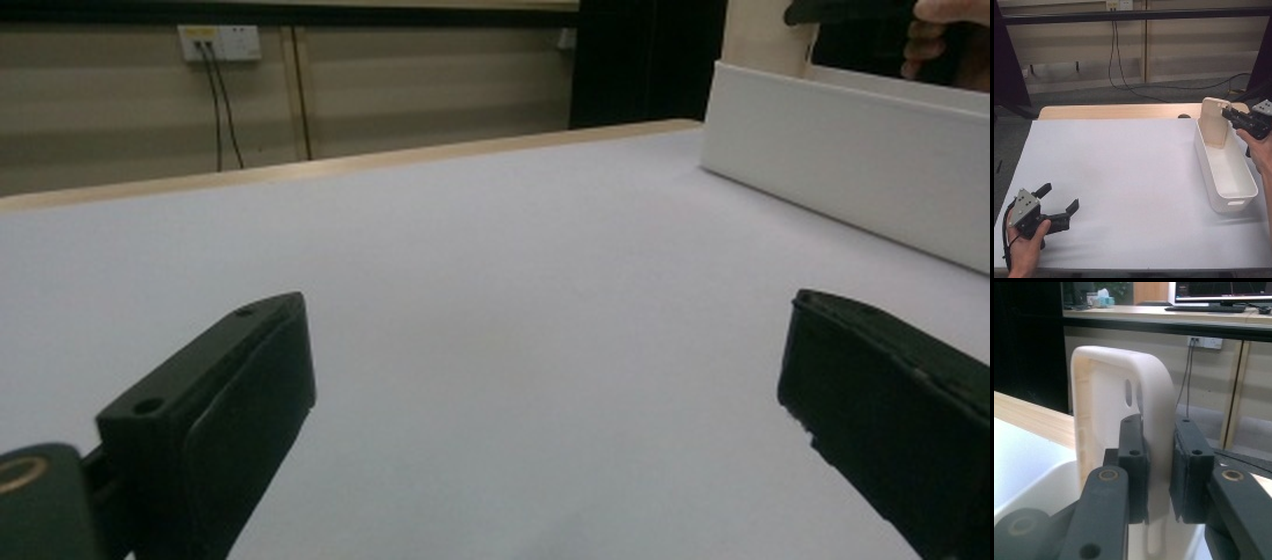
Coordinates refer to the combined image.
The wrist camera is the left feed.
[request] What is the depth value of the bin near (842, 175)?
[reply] 37.7cm
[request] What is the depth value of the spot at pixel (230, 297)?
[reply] 26.2cm
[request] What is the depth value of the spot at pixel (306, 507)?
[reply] 16.8cm
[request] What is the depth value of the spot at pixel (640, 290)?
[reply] 29.5cm
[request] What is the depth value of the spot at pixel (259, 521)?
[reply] 16.3cm
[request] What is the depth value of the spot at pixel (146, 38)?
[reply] 112.4cm
